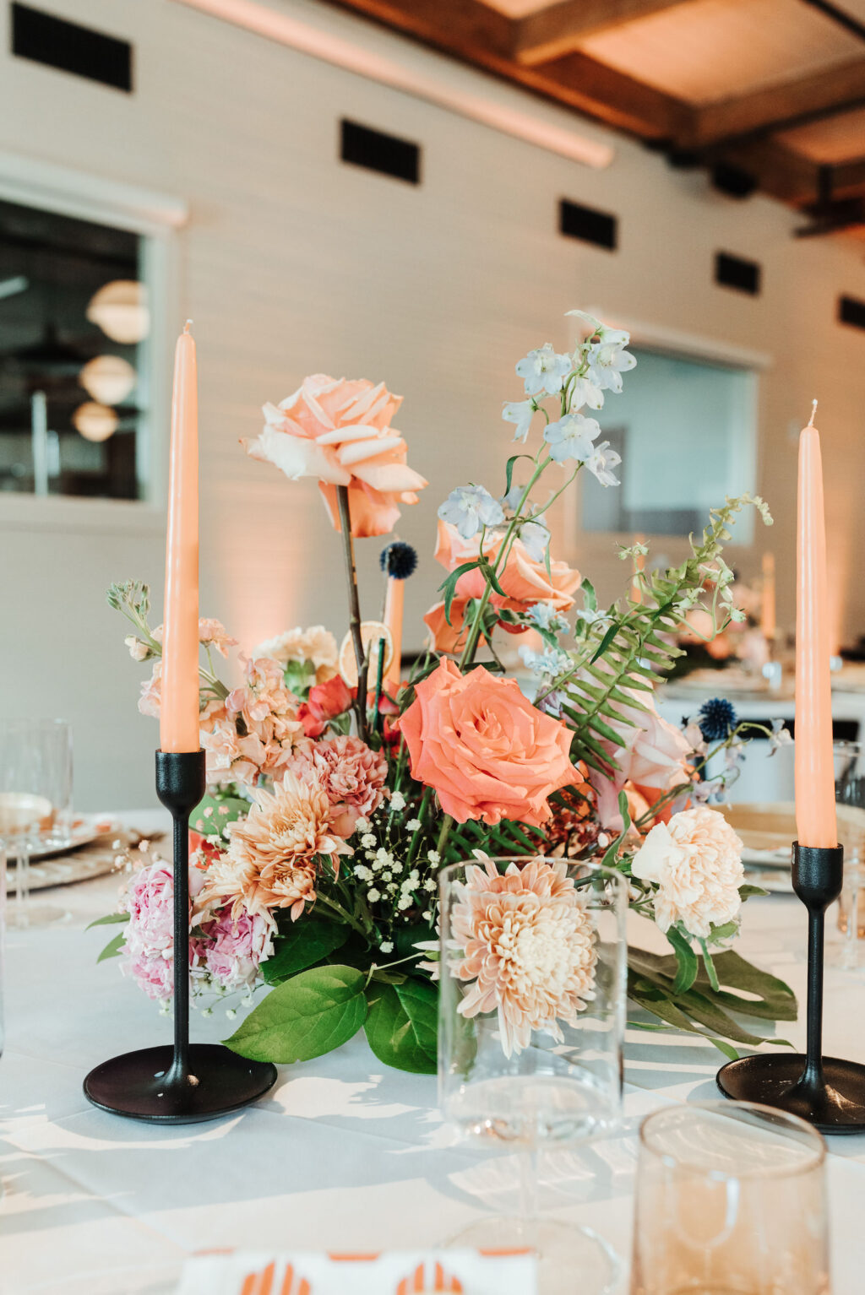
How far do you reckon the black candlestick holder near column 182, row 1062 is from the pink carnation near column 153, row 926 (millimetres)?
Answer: About 83 millimetres.
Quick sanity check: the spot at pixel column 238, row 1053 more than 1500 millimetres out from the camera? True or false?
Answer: False.
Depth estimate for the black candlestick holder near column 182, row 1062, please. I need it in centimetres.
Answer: About 88.5 centimetres.
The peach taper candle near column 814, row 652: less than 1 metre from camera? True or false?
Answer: True.
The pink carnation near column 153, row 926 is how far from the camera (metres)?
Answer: About 0.930 metres.
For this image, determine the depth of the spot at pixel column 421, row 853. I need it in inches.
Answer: About 38.5 inches.
